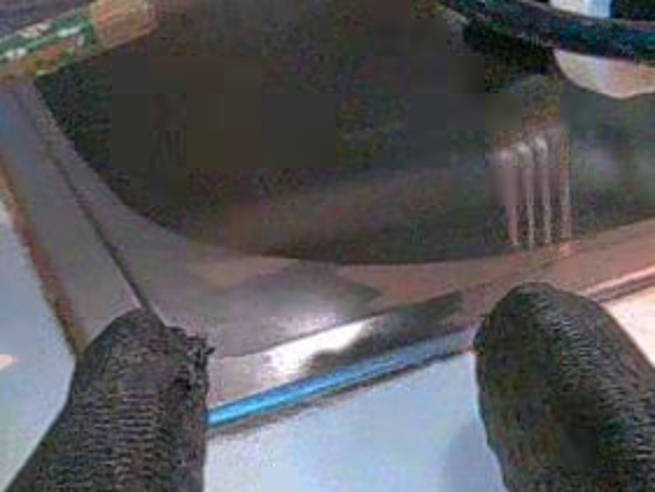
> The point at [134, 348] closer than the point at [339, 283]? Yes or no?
yes
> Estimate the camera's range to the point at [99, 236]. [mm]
286 mm
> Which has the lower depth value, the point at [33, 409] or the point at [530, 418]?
the point at [530, 418]
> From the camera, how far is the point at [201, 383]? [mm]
90 mm
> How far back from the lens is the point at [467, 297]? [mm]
256 mm
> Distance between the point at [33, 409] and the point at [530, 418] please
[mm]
162 mm
